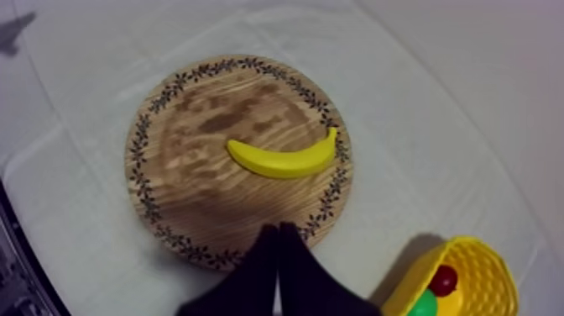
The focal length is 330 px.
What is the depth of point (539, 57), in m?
0.377
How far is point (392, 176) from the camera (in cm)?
46.0
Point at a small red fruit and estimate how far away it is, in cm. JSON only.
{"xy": [445, 279], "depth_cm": 38.9}
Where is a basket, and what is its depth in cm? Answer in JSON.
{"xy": [486, 294], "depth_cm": 38.8}
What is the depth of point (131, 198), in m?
0.368
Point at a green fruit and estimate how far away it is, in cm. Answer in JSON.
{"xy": [430, 300], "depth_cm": 35.9}
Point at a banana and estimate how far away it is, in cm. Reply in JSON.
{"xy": [277, 165], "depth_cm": 39.2}
